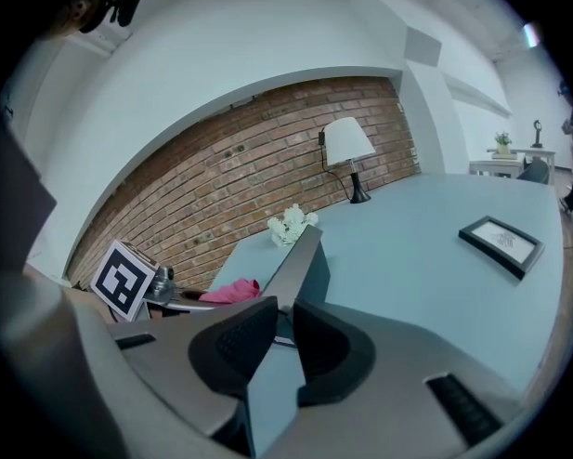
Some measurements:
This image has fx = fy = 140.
hey which is further back, the cloth @ 229,290 or the surface at 380,156
Reply in plain English.
Answer:
The surface at 380,156 is deeper.
Compare the depth of the surface at 309,111 and the surface at 283,222; which is closer to the camera? Reply in plain English.
Answer:
The surface at 283,222 is closest.
Find the distance between the surface at 340,200 and the camera. Reply in plain English.
Answer:
About 0.710 m.
Can you measure the cloth @ 229,290 to the surface at 207,315? Reply in plain English.
Answer:
I get 0.124 m.
